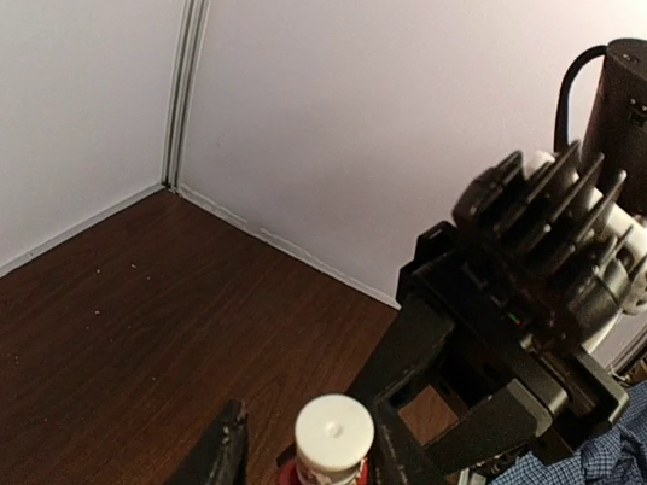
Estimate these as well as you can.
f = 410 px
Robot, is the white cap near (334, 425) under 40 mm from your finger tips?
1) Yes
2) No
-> 1
